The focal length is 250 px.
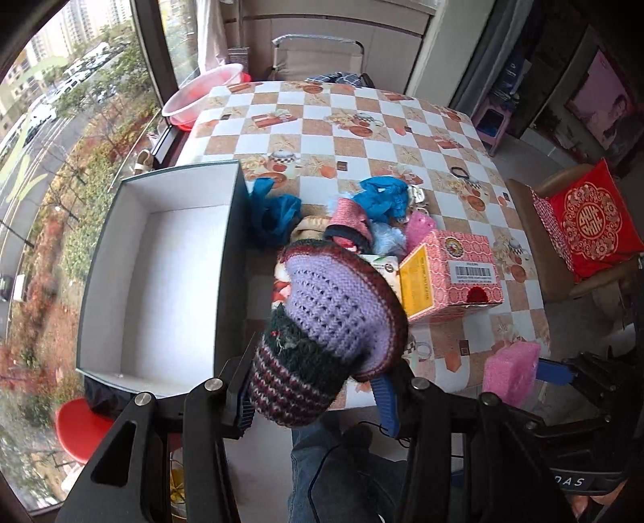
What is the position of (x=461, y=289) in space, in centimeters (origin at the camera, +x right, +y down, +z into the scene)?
(13.1, 1.3, 19.6)

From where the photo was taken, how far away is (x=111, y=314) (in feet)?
0.860

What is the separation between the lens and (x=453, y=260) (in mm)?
205

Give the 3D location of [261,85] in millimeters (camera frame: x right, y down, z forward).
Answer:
(-148, -512, 513)

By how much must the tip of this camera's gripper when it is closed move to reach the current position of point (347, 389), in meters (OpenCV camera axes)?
(0.041, 0.113, 0.162)

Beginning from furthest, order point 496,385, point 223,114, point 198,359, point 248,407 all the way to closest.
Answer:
point 223,114 > point 198,359 > point 496,385 > point 248,407

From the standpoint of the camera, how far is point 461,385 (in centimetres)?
29.9

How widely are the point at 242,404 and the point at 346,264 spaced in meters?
0.058

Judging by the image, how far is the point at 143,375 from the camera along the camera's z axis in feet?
0.883

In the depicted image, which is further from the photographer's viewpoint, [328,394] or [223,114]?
[223,114]

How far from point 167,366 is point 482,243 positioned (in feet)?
1.371

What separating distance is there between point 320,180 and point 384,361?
1.281 ft

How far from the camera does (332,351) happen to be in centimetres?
7.5

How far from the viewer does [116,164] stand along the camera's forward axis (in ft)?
6.835

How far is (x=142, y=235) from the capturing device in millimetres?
345

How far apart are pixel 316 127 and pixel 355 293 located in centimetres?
51.2

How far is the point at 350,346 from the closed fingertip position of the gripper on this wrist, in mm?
57

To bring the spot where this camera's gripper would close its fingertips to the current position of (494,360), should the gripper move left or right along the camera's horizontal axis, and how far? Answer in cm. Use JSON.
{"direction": "right", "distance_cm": 11.7}

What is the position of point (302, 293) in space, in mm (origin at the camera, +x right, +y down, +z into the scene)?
(-5, 6, 85)

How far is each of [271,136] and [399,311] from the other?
49.4 centimetres

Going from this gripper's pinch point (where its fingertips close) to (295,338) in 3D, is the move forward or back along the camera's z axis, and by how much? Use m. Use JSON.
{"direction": "back", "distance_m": 0.054}

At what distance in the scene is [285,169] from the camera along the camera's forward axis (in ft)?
1.371

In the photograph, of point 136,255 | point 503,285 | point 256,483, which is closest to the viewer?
point 136,255

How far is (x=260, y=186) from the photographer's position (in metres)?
0.326

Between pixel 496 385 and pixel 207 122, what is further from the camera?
pixel 207 122

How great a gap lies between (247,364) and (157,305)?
30.3 centimetres
